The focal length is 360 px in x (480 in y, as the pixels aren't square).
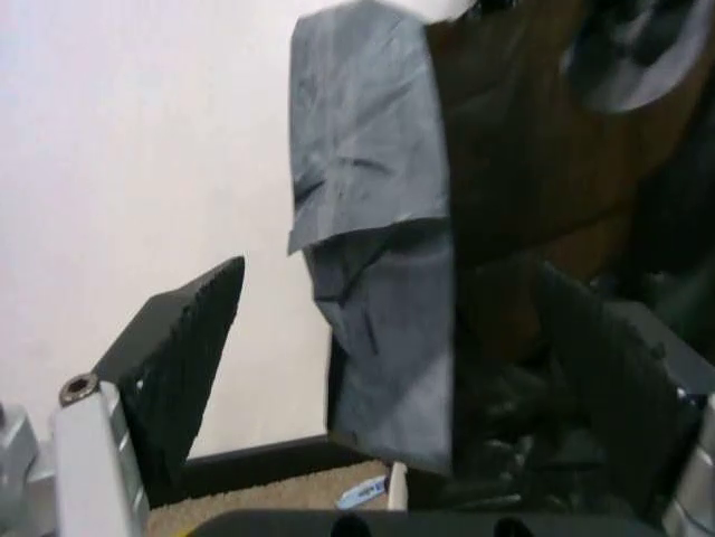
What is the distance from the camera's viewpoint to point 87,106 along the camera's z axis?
1.115 feet

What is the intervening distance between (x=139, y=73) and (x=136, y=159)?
0.205ft

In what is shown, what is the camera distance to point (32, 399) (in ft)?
1.243

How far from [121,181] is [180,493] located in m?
0.311

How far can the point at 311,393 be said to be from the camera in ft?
1.750

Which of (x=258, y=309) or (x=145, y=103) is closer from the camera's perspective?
(x=145, y=103)

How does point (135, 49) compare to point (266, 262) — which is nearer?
point (135, 49)

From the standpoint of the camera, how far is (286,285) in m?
0.476

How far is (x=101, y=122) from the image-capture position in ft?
1.141

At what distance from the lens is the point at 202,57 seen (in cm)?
37.2

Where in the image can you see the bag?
(380, 281)

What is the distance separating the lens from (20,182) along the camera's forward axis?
33.3 centimetres

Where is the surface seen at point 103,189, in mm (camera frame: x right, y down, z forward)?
(-253, -62, 362)

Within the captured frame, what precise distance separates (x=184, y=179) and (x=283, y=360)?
0.216 meters

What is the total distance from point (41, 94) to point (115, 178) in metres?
0.075

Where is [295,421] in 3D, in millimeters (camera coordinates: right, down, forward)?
(-88, 164, 534)

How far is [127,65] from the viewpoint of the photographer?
1.135ft
